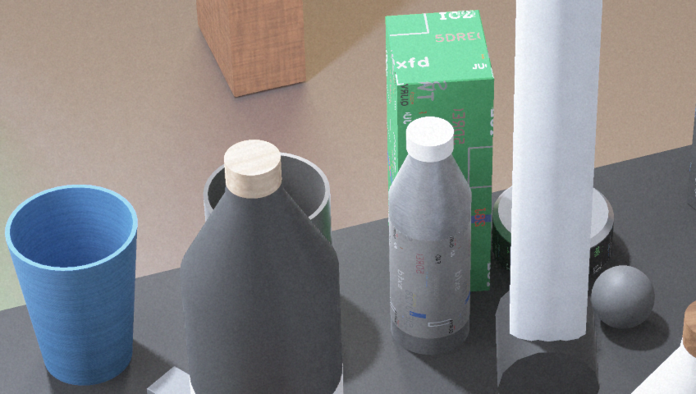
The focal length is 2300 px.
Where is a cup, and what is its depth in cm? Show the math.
Location: (80, 297)
Opposite edges: (65, 382), (72, 185)
Size in pixels = sqrt((72 - 65)**2 + (382 - 185)**2) = 197 px
Real size ~ 13.2 cm
Distance from the camera = focal length * real size / size in pixels = 2300 * 13.2 / 197 = 154.1 cm
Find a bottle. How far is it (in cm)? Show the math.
Location: (261, 289)
Opposite edges: (179, 271), (338, 265)
Size in pixels = sqrt((338 - 179)**2 + (271 - 265)**2) = 159 px
Real size ~ 8.7 cm
Distance from the camera = focal length * real size / size in pixels = 2300 * 8.7 / 159 = 125.8 cm
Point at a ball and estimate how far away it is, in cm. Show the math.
Location: (623, 297)
Opposite edges: (600, 274), (644, 319)
Size in pixels = sqrt((644 - 600)**2 + (319 - 274)**2) = 63 px
Real size ~ 4.2 cm
Distance from the camera = focal length * real size / size in pixels = 2300 * 4.2 / 63 = 153.3 cm
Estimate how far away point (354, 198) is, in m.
3.065
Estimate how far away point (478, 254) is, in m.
1.572
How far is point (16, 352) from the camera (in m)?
1.558
